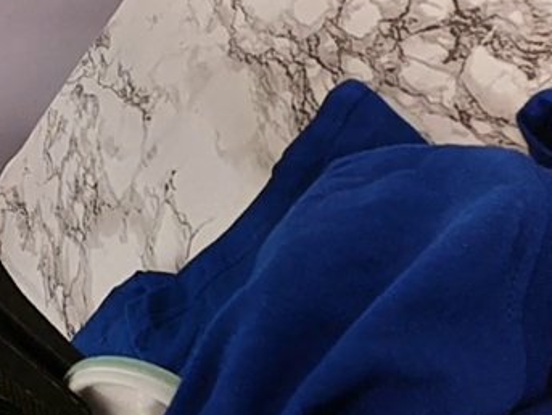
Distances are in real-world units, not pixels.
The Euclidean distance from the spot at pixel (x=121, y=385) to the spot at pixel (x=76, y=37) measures 0.537 m.
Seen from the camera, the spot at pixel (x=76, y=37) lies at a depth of 0.560 m.
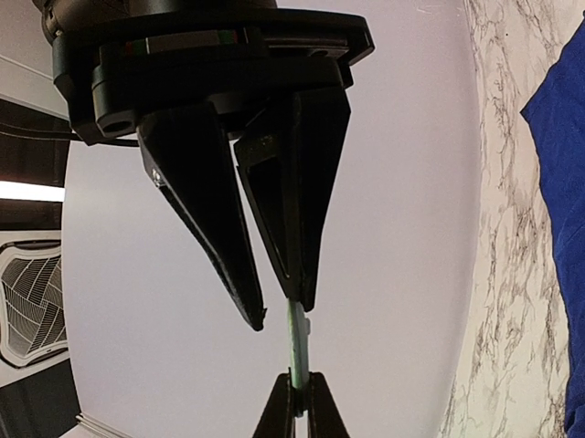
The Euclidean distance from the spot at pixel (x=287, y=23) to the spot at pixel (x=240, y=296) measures 0.084 m.
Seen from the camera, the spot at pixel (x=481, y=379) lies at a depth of 0.364 m.
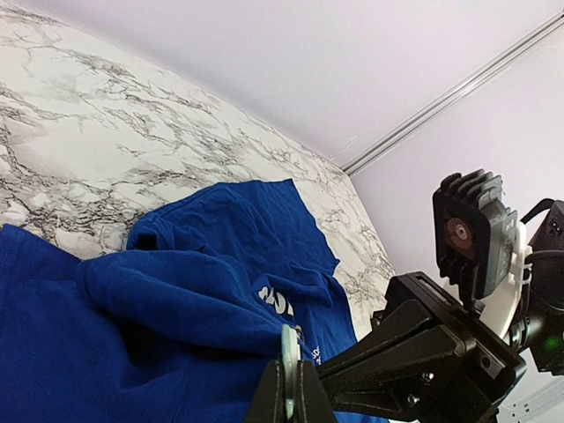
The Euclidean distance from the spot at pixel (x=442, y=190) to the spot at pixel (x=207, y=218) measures 0.246 m.
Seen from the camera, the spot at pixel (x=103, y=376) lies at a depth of 0.127 m.
